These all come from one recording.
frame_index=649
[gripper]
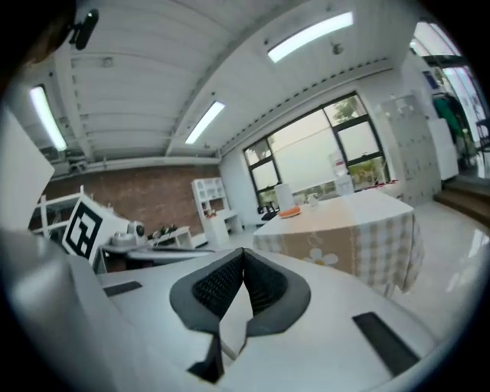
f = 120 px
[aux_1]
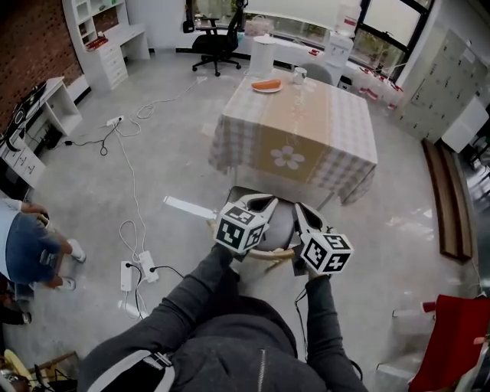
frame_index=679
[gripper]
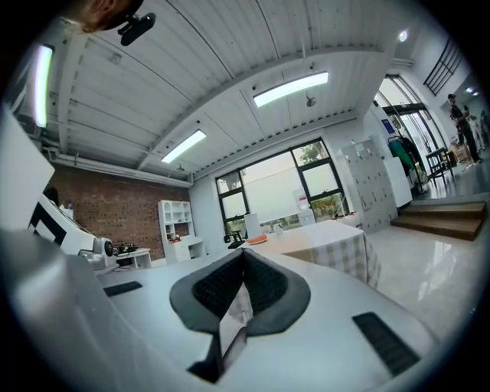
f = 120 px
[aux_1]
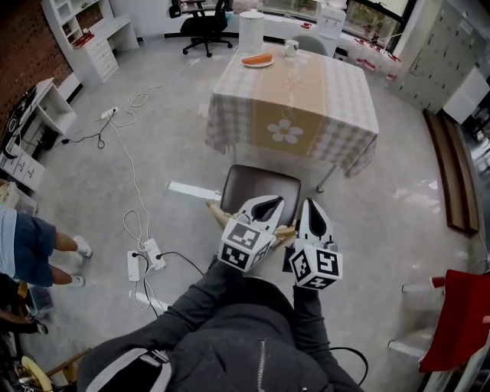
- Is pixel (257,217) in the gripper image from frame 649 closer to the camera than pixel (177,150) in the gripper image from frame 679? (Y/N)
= N
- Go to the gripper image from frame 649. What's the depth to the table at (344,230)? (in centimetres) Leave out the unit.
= 37
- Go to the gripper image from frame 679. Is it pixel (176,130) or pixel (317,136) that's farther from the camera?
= pixel (317,136)
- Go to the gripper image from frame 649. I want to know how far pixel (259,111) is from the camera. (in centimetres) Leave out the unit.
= 250
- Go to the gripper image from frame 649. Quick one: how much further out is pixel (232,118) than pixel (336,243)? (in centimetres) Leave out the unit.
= 216
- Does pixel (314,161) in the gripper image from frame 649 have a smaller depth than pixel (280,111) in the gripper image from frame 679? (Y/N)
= N
